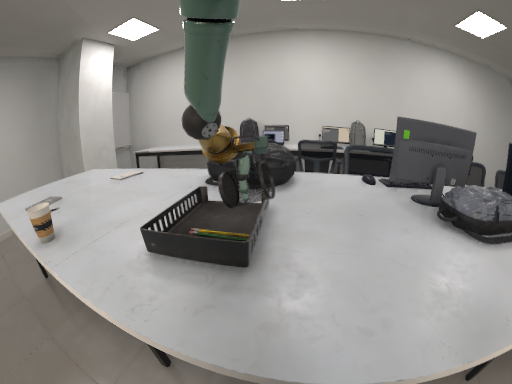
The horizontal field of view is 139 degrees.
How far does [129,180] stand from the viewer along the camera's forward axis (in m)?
1.157

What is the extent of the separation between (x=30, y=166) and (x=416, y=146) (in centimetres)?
434.1

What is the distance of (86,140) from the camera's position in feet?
7.560

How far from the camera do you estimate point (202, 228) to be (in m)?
0.557

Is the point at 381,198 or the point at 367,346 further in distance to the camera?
the point at 381,198

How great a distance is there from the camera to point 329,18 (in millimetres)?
2155

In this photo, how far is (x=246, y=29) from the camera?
2687 millimetres

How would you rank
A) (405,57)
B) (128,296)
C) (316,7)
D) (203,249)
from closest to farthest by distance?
(128,296)
(203,249)
(316,7)
(405,57)

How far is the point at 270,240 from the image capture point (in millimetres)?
502

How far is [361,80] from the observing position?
104.63 inches

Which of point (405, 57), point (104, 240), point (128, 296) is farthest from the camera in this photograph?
point (405, 57)

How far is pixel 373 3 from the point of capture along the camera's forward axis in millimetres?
1526

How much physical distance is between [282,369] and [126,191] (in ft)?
3.382

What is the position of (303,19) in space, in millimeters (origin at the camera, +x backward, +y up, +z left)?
(-2287, 2506, -690)

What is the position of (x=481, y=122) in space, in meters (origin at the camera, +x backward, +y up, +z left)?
(-2.099, 1.278, -4.145)

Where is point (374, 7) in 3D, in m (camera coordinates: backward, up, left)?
(-1.607, 2.308, -1.482)

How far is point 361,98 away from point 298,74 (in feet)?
3.445

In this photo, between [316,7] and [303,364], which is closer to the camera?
[303,364]

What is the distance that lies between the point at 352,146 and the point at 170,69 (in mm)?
3689

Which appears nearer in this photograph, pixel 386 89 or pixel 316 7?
pixel 316 7

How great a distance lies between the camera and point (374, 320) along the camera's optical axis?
24.4 cm

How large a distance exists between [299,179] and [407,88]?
3045 millimetres

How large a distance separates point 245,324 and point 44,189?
1.820 m
